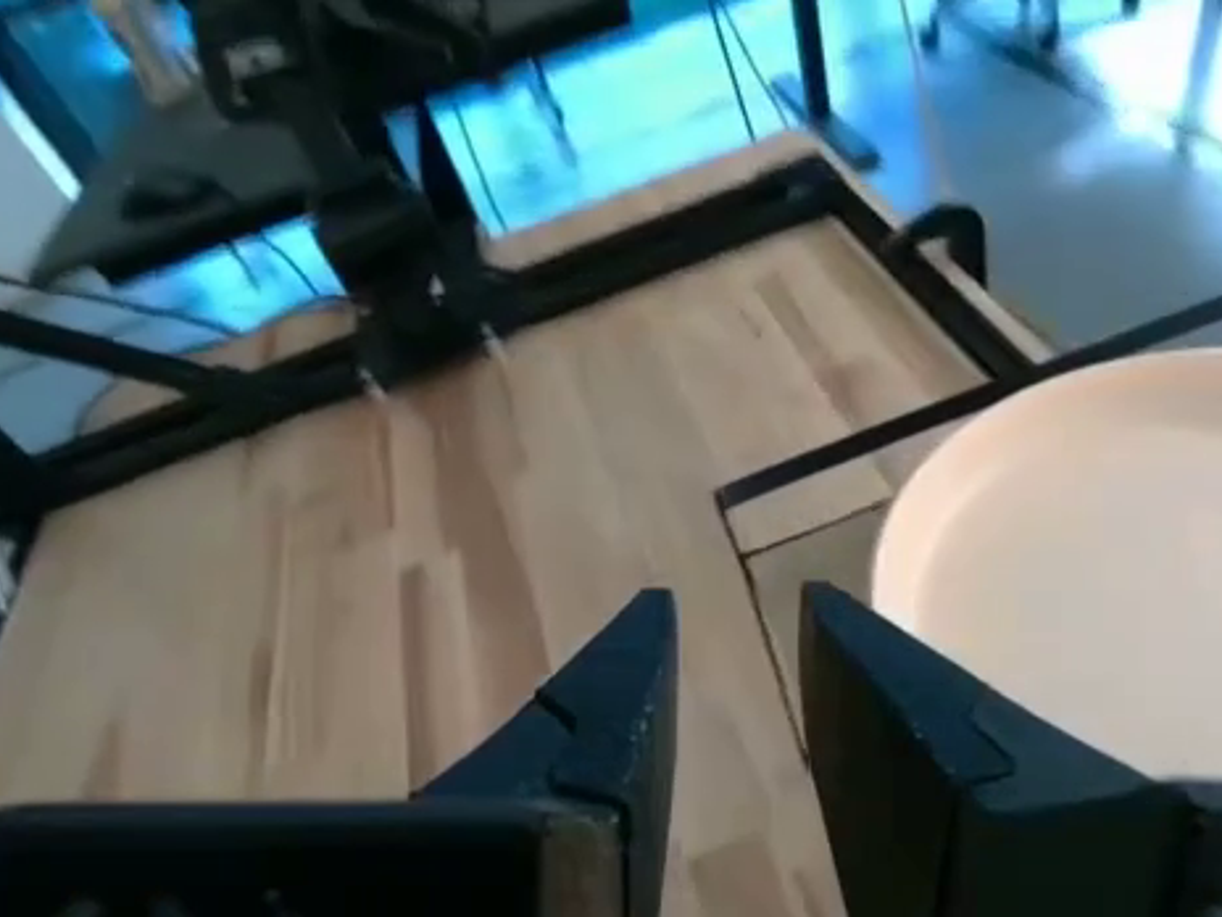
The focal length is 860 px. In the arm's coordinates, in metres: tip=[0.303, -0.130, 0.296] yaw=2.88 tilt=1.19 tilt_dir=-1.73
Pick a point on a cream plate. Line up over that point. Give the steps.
Cream plate: pixel (1191, 552)
Where the gripper would land: below the picture
Offset right in the picture ≈ 0.121 m
Offset up in the picture ≈ 0.106 m
Picture right, in the arm's axes = (cos(yaw), sin(yaw)) = (cos(2.88), sin(2.88)) = (-0.966, 0.259)
Picture up, in the arm's axes = (-sin(yaw), cos(yaw)) = (-0.259, -0.966)
Move = offset right × picture right + offset up × picture up = 0.121 × (-0.966, 0.259) + 0.106 × (-0.259, -0.966) = (-0.144, -0.071) m
Target = tip + move = (0.303, -0.130) + (-0.144, -0.071) = (0.159, -0.201) m
Distance to move = √((-0.144)² + (-0.071)²) = 0.161 m
Lined up to begin with (within 0.02 m)? 0.161 ≥ 0.02, so no
